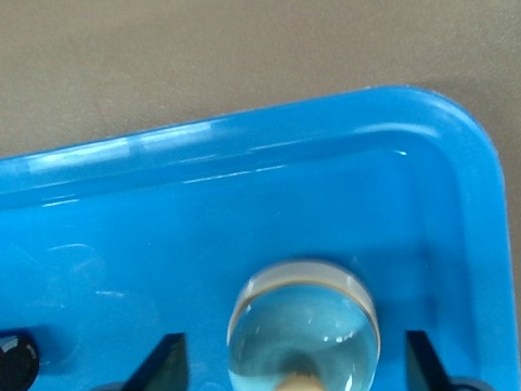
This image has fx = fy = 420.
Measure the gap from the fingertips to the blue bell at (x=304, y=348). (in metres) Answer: roughly 0.012m
